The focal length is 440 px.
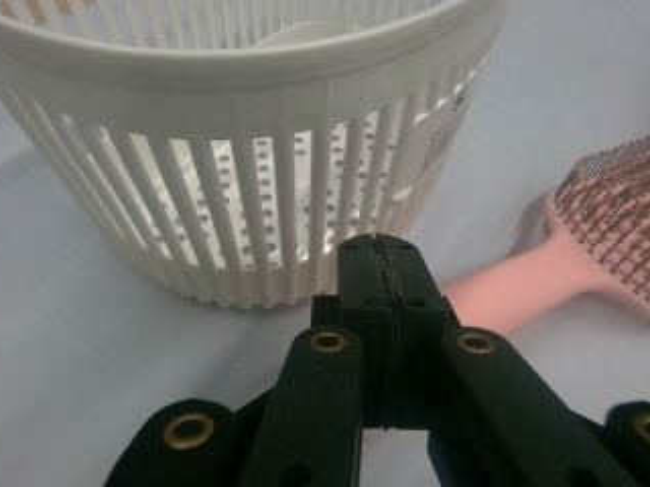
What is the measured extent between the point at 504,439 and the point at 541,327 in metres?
0.122

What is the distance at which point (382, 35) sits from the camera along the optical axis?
0.076 m

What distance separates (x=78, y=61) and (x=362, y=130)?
53 mm

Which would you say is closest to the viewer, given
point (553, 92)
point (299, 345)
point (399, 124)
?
point (299, 345)

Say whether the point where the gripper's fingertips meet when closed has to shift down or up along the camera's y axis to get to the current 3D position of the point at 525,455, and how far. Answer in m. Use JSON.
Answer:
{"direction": "down", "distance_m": 0.016}

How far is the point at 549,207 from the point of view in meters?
0.177

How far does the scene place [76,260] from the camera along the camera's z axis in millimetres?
166

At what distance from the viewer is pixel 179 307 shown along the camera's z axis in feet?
0.513

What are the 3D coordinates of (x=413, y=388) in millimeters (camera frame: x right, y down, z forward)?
(16, 26, 78)

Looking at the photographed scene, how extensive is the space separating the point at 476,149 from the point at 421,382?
163 millimetres

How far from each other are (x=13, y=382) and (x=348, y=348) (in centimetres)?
12.6

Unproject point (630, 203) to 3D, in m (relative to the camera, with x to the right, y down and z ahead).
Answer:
(0.126, -0.016, 0.178)

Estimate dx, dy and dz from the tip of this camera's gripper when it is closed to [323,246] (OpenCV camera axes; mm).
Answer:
(-13, -7, 15)

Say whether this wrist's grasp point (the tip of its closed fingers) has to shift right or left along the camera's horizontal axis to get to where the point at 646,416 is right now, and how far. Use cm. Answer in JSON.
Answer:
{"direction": "right", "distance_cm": 3.0}

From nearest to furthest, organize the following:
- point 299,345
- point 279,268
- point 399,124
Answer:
point 299,345
point 399,124
point 279,268

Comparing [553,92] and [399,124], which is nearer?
[399,124]

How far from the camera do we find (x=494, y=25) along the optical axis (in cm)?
10.8

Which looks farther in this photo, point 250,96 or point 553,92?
point 553,92

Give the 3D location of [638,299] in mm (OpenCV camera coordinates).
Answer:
(109, 19, 150)

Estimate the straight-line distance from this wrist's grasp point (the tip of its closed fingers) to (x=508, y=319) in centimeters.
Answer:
5.2

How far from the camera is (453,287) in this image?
13.8cm

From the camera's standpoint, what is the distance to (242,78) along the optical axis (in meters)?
0.074

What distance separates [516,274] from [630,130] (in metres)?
0.151

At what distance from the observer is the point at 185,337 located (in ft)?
0.492

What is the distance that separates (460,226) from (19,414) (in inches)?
6.62

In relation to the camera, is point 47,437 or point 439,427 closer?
point 439,427

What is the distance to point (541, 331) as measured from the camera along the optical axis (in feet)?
0.516
